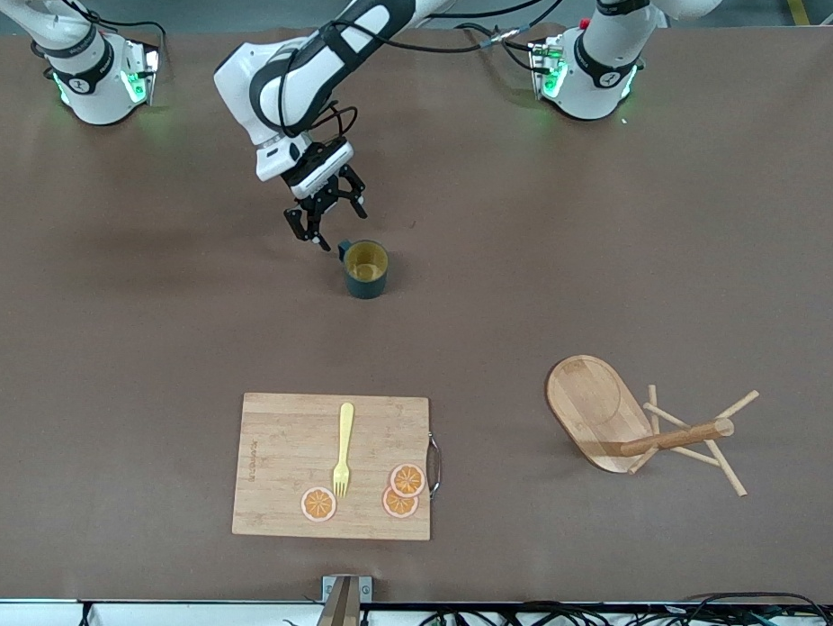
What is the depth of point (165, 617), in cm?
96.4
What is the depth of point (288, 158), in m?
0.896
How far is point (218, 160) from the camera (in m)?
1.256
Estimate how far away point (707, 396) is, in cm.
105.9
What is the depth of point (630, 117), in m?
1.268
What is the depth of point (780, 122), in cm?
126.6
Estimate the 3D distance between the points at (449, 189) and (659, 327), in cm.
48.0
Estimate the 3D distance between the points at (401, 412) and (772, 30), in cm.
124.1
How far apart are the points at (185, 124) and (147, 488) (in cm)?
75.5
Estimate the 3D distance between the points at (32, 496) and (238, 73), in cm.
78.6
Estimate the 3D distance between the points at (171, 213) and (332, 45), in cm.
59.2
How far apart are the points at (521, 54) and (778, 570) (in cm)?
109.7
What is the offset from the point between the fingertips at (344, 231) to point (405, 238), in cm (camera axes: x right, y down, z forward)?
12.1, -0.1, 11.6
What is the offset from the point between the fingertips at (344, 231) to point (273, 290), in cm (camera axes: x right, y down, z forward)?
-13.7, 10.4, 8.1
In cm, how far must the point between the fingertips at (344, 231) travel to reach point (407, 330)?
22.0
